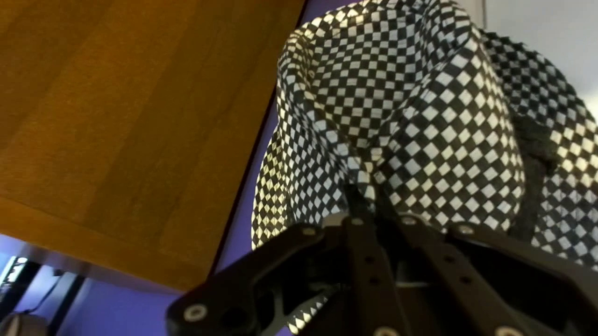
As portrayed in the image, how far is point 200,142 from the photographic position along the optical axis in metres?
0.505

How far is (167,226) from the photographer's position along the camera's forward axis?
0.452 meters

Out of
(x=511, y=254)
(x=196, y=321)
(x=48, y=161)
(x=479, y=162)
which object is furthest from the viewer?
(x=48, y=161)

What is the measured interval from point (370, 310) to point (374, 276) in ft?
0.052

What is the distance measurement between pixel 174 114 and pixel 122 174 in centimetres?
11.2

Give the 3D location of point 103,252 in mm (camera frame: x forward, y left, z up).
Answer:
(394, 227, -95)

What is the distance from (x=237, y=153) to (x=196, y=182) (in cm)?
8.6

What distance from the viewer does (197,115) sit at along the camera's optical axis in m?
0.508

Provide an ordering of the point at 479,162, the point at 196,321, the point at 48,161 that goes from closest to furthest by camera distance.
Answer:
the point at 196,321 → the point at 479,162 → the point at 48,161

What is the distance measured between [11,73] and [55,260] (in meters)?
0.227

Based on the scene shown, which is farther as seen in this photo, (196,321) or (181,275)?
(181,275)

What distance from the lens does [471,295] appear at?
8.2cm

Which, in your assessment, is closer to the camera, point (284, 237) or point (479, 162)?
point (284, 237)

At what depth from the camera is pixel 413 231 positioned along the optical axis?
121 millimetres

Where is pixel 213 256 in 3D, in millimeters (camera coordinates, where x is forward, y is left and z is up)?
(494, 127, -126)

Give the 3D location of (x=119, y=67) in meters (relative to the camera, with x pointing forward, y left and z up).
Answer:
(0.441, 0.234, 0.132)

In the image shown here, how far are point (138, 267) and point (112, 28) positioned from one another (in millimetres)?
308

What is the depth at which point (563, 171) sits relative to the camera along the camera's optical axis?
0.203 meters

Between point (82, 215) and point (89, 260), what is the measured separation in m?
0.051

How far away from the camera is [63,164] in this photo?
382 mm

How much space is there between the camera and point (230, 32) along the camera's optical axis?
574mm

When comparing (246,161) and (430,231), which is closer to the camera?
(430,231)

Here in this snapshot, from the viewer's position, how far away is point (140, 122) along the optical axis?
0.448m
